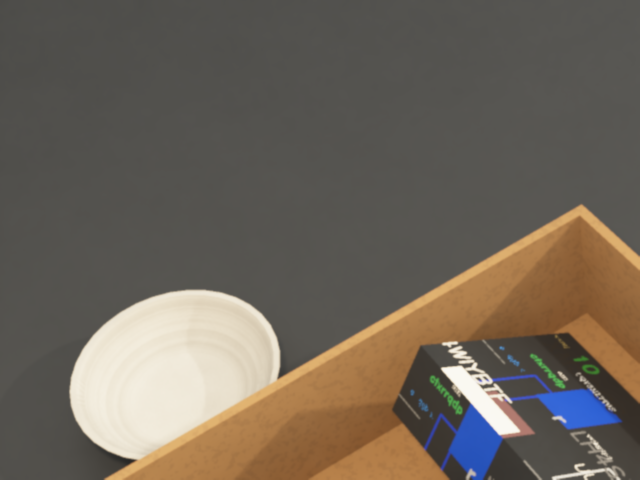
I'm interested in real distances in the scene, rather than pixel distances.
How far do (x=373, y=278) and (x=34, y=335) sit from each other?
186 mm

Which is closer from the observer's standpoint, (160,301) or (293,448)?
(293,448)

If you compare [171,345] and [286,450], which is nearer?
[286,450]

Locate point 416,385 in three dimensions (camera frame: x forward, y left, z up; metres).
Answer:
(0.703, -0.043, -0.064)

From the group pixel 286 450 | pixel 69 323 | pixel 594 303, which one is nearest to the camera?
pixel 286 450

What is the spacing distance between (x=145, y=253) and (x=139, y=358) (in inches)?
3.22

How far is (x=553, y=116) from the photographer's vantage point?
90.6 cm

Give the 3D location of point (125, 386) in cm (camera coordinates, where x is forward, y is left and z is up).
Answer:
(81.6, 10.0, -7.5)

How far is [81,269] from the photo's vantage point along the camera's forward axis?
34.92 inches

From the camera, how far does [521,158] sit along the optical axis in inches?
34.94

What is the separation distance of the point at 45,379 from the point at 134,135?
0.185 metres

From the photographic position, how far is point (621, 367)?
77.4cm

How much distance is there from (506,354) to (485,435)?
2.39 inches

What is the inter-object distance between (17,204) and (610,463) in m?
0.415

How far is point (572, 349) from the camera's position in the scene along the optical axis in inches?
29.21

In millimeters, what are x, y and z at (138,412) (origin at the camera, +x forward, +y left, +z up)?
(805, 92, -87)

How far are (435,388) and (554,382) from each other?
5.8cm

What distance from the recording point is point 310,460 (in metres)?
0.753

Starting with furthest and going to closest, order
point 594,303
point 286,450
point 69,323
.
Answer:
1. point 69,323
2. point 594,303
3. point 286,450

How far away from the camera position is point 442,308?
736 mm

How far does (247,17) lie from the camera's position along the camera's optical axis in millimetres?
1016

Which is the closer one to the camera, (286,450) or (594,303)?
(286,450)

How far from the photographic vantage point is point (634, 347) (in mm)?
769
